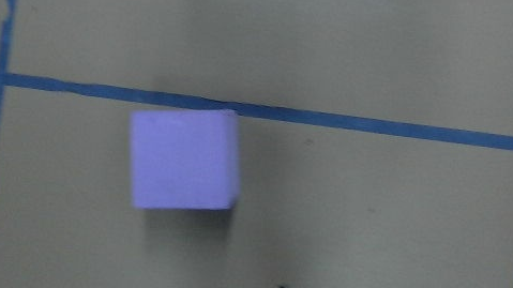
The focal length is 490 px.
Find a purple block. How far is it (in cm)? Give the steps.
Position in the image: (183, 151)
Edges: (184, 110), (184, 208)
Size in pixels = 208 - 110 = 98 px
Actual size ≈ 6.0 cm
Distance = focal length × actual size / size in pixels = 490 × 6.0 / 98 = 30.0 cm
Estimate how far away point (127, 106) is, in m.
0.373
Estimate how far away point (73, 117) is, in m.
0.375
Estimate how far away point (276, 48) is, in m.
0.368
